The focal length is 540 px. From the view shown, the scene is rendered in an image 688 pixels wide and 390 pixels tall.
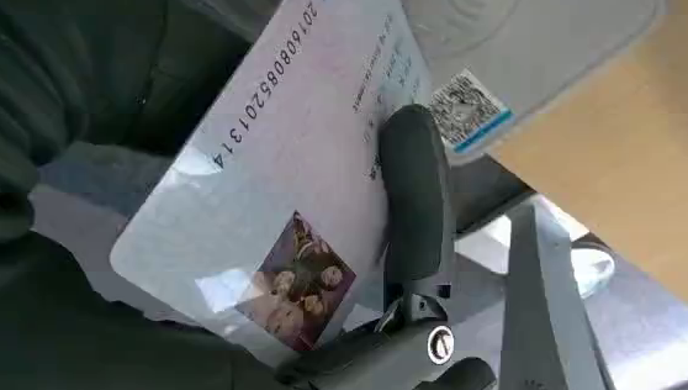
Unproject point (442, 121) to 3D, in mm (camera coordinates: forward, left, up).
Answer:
(164, -30, 22)

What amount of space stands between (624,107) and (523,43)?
8.3 cm

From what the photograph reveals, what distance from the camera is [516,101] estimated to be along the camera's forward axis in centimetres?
15.8

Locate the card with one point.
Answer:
(275, 172)

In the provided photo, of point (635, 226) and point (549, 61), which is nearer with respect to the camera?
point (549, 61)

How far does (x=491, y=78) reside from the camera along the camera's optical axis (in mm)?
152

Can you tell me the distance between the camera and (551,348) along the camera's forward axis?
1189 mm

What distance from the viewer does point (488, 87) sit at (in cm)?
15.4

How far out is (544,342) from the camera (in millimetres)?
1211

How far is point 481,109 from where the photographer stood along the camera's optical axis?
160 millimetres

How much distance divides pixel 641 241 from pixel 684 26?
139 mm

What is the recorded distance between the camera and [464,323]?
1993 millimetres

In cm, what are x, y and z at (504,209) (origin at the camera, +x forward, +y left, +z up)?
(138.7, -43.0, -3.8)

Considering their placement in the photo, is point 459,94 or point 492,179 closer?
point 459,94

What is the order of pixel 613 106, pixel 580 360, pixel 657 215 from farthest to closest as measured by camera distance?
pixel 580 360, pixel 657 215, pixel 613 106

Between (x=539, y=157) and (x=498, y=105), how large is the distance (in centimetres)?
7.1

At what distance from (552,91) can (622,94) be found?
2.32 inches

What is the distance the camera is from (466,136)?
16.8cm
